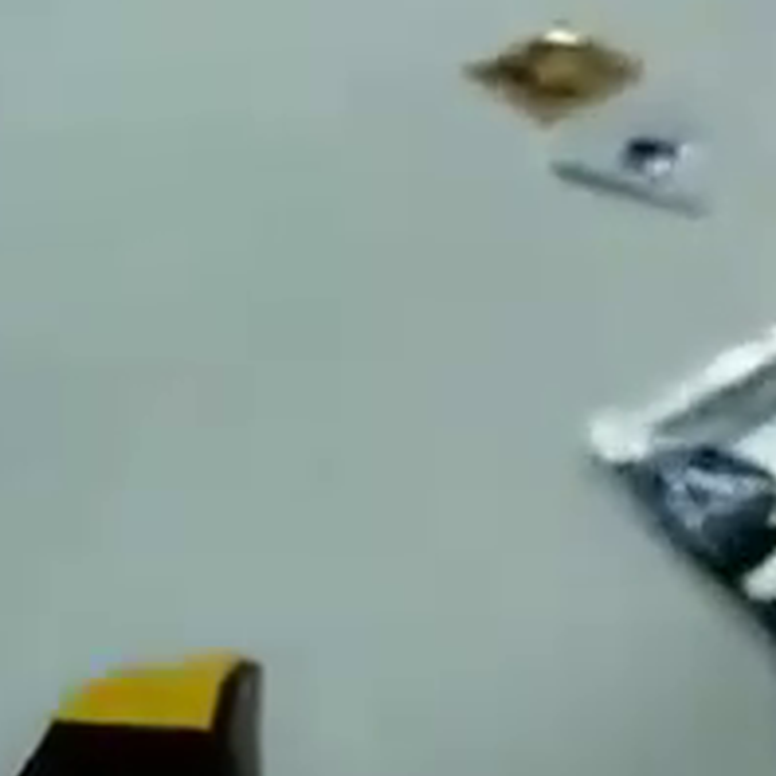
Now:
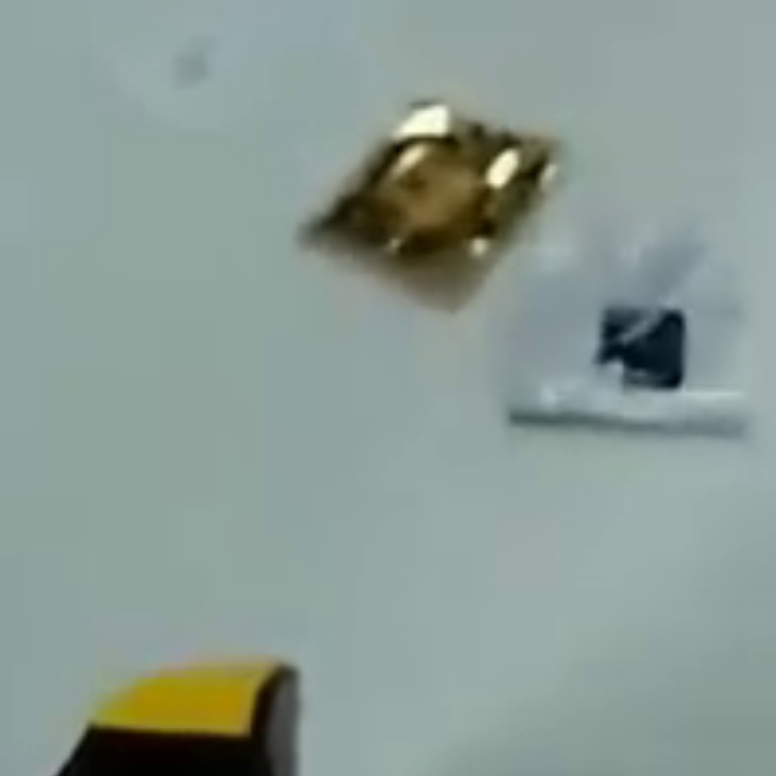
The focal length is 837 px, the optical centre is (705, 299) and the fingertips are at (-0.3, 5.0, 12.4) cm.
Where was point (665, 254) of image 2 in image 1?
[686, 126]
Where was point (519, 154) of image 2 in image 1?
[621, 61]
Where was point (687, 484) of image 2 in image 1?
[653, 225]
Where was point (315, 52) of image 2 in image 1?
out of view
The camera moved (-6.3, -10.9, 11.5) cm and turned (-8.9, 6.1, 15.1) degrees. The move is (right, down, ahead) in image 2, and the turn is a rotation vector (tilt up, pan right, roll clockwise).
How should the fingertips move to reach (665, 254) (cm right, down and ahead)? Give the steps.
Match in image 1: (686, 126)
Lens distortion: small
With the camera's turn undone = (686, 126) rotated by (8.9, -6.1, -15.1) degrees = (529, 7)
Parallax in y = 7 - 254 = -247 px
Pixels from centre = 7 - 299 = -292 px
Depth = (focal length * move down - pixels from centre * move ahead) / parallax = (837 * (-10.9) - (-292) * 11.5) / (-247) = (-9123.3 - (-3358)) / (-247) = -5765.3 / (-247) = 23.3 cm
Right of the camera = (x - centre x) * depth / focal length = (665 - 705) * 23.3 / 837 = -1.1 cm
Down from the camera = (y - centre y) * depth / focal length = (254 - 299) * 23.3 / 837 = -1.3 cm
From the fingertips = (right, down, depth) - fingertips = (-1.1, -1.3, 23.3) - (-0.3, 5.0, 12.4) = (-0.8, -6.3, 10.9) cm
Would the fingertips close on that exact spot? no
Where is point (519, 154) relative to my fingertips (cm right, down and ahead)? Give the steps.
Match in image 1: (621, 61)
Lens distortion: small
With the camera's turn undone = (621, 61) rotated by (8.9, -6.1, -15.1) degrees = (441, -47)
Parallax in y = -47 - 154 = -201 px
Pixels from centre = -47 - 299 = -346 px
Depth = (focal length * move down - pixels from centre * move ahead) / parallax = (837 * (-10.9) - (-346) * 11.5) / (-201) = (-9123.3 - (-3979)) / (-201) = -5144.3 / (-201) = 25.6 cm
Right of the camera ~ -5.9 cm
Down from the camera ~ -4.5 cm
From the fingertips = (right, down, depth) - fingertips = (-5.9, -4.5, 25.6) - (-0.3, 5.0, 12.4) = (-5.6, -9.5, 13.2) cm
Would the fingertips close on that exact spot? no
